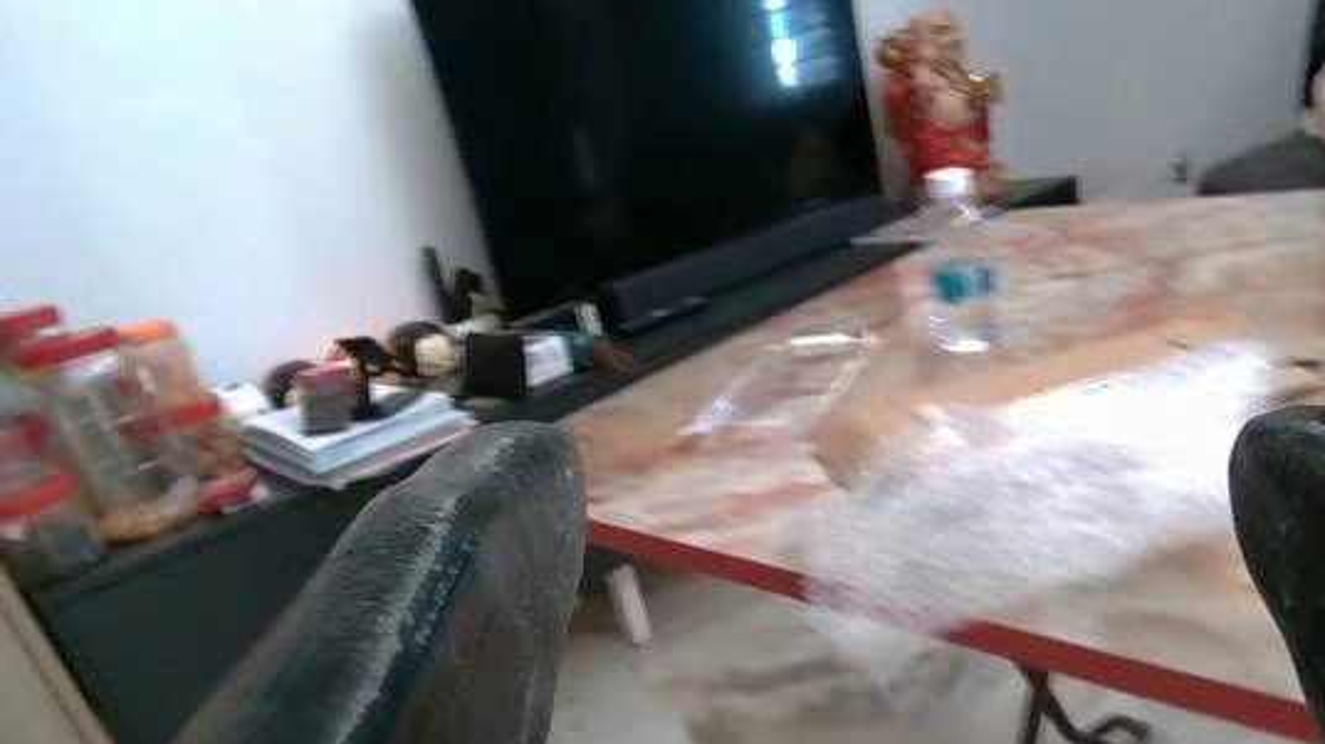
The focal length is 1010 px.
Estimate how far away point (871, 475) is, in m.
0.533
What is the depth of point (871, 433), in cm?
58.5
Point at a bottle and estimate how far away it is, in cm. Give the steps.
Pixel: (965, 278)
Endpoints: (952, 168), (968, 352)
Span in pixels = √((968 - 952)² + (352 - 168)²) = 185 px
True span ≈ 13.5 cm
Depth = focal length × true span / span in pixels = 1010 × 13.5 / 185 = 73.7 cm
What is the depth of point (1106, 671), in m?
0.387
